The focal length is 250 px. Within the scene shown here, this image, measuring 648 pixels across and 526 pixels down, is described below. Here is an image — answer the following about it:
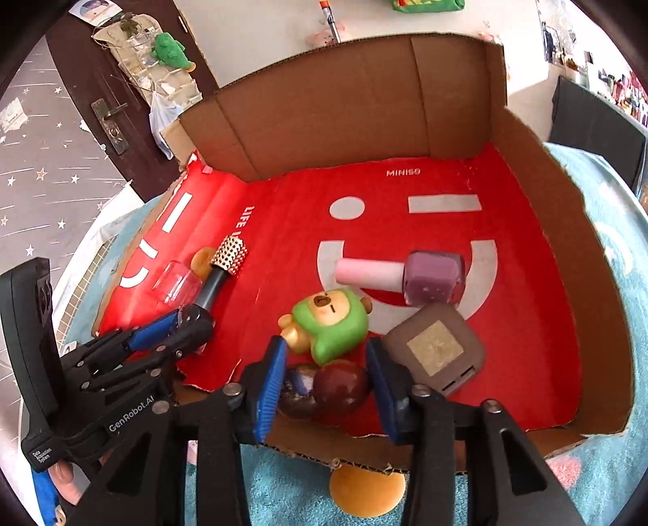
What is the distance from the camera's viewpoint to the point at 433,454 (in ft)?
0.164

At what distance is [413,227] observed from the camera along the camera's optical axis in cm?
18.8

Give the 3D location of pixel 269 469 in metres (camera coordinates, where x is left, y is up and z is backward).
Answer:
(0.034, -0.116, -0.118)

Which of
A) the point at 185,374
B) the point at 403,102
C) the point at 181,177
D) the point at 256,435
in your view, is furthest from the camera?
the point at 181,177

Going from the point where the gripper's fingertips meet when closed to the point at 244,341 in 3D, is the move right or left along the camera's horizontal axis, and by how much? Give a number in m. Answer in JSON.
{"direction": "left", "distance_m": 0.059}

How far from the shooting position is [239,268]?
0.700 ft

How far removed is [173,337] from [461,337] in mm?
176

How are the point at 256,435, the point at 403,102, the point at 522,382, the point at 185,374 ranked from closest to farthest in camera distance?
the point at 256,435 < the point at 522,382 < the point at 185,374 < the point at 403,102

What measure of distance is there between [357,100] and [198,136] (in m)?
0.202

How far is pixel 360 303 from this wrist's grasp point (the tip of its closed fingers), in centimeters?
3.1

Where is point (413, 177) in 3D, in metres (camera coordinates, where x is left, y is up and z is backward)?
(-0.088, 0.103, -0.219)

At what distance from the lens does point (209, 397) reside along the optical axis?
0.243 ft

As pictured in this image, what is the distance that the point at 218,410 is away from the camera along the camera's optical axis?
0.068 meters

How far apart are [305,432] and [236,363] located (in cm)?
7.9

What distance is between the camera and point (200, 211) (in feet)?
0.863

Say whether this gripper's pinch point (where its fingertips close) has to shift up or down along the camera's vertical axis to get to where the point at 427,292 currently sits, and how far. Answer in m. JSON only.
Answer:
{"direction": "up", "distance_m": 0.030}

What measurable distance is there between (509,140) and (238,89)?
26.7 cm

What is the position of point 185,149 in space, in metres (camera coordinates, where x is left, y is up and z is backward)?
(0.180, 0.171, -0.251)

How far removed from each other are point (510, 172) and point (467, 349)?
0.161 metres

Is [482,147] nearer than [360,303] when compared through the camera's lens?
No

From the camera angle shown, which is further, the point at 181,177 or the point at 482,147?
the point at 181,177

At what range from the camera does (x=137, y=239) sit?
0.677ft

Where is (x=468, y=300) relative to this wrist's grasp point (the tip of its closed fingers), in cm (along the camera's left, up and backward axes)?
(-9.1, 2.4, -1.0)

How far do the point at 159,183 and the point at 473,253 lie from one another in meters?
1.042

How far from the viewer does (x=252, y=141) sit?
0.251m

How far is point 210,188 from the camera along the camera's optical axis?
279 millimetres

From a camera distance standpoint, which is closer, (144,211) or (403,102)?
(403,102)
